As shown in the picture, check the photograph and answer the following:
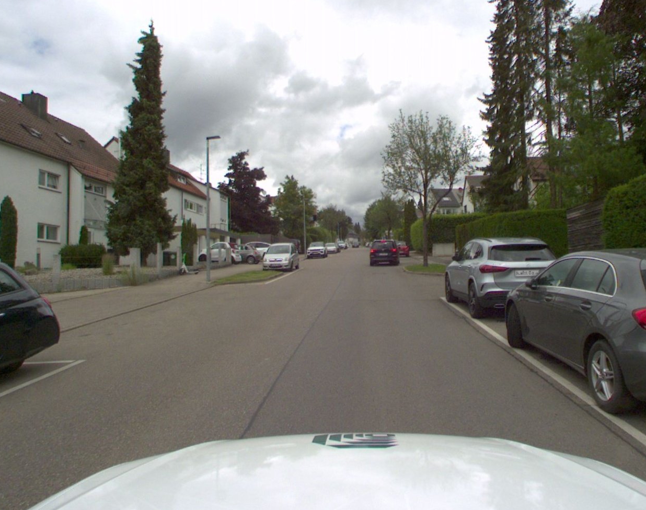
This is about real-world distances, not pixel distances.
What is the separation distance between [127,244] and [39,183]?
6298 millimetres

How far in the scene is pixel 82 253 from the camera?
24.0 metres

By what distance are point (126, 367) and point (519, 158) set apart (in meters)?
23.5

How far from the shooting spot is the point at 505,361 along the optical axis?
251 inches

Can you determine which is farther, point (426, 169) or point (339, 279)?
point (426, 169)

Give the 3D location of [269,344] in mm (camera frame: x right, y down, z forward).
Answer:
(-795, 1361, 7978)

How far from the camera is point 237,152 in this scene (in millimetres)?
66940

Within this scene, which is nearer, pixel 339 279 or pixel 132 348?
pixel 132 348

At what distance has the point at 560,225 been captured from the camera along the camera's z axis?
19.6 m

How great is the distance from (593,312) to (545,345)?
1531mm

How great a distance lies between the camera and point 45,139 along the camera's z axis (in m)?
29.3

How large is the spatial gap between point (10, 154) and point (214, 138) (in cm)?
1076

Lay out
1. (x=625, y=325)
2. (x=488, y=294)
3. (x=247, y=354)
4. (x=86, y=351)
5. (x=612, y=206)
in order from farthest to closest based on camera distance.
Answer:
(x=612, y=206) → (x=488, y=294) → (x=86, y=351) → (x=247, y=354) → (x=625, y=325)

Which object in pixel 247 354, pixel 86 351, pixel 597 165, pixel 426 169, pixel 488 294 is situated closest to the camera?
pixel 247 354

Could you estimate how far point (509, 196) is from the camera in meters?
25.1

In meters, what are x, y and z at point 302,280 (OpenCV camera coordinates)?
(-0.76, 1.03, 21.26)

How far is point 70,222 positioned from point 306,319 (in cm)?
2291

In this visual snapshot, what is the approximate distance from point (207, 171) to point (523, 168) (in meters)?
15.4

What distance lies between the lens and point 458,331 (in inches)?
339

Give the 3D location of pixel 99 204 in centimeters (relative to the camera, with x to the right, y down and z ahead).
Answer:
(-1302, -298, 3042)

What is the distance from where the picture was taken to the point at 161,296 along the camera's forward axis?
54.0ft

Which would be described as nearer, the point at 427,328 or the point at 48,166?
the point at 427,328

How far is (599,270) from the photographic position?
16.3 feet
